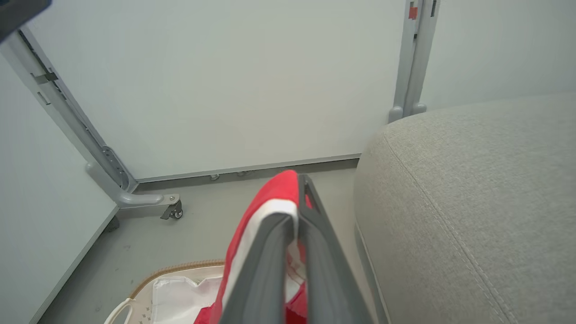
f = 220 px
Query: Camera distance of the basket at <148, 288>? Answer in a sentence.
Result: Relative to the camera, the basket at <148, 288> sits at a depth of 423 mm.
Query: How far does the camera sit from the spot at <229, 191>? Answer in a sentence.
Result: The distance from the camera to the spot at <229, 191> is 823 mm.
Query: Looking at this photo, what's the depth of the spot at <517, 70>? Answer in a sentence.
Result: The estimated depth of the spot at <517, 70> from the camera is 584 mm.
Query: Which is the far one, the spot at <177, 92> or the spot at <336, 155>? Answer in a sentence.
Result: Between the spot at <177, 92> and the spot at <336, 155>, the one lying at greater depth is the spot at <336, 155>.
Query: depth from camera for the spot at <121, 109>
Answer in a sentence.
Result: The camera's distance to the spot at <121, 109> comes out to 663 mm.
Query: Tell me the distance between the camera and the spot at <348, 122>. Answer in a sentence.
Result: The depth of the spot at <348, 122> is 691 mm.
